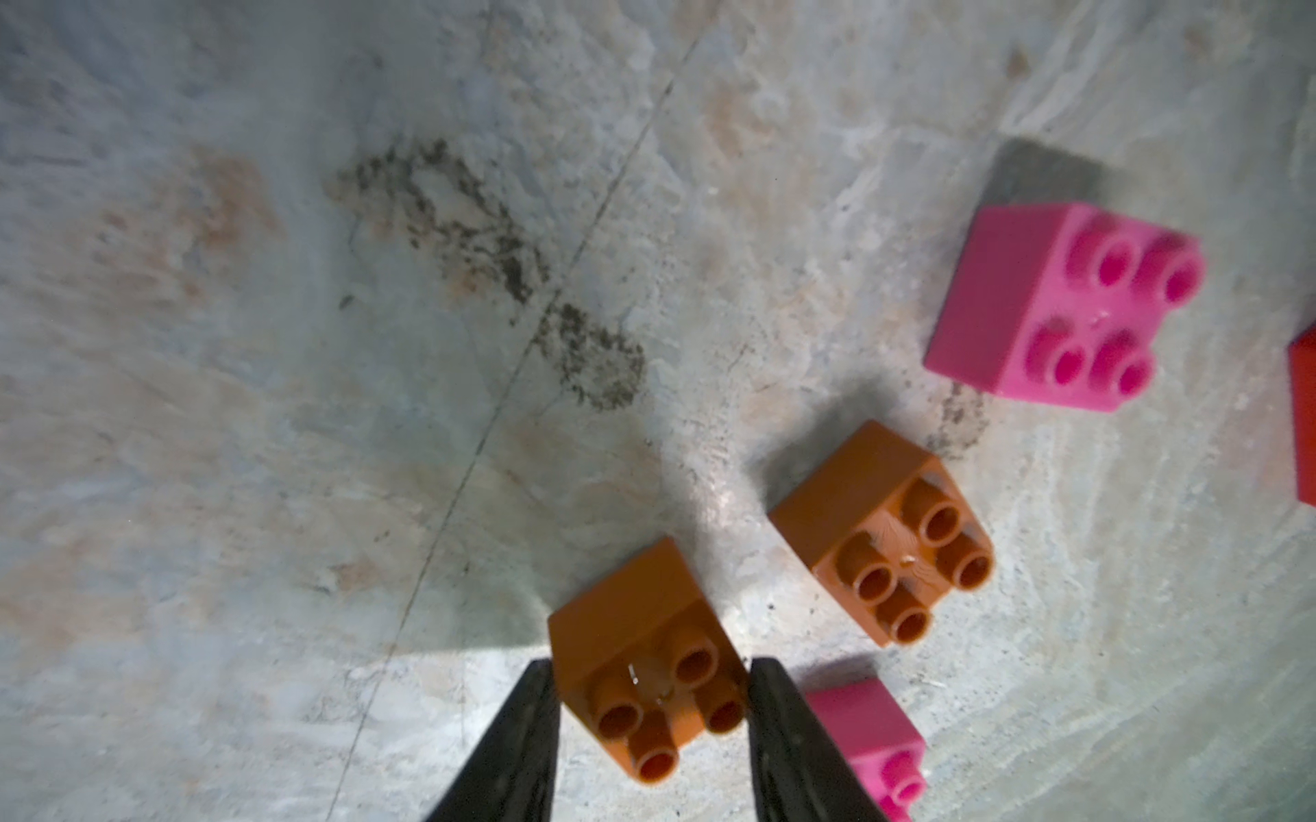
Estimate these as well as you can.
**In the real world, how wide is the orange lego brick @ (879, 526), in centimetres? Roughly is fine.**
3

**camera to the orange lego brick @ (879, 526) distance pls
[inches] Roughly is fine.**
4

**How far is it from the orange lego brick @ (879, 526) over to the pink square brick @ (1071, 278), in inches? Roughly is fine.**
2

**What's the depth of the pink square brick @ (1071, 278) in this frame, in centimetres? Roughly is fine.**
8

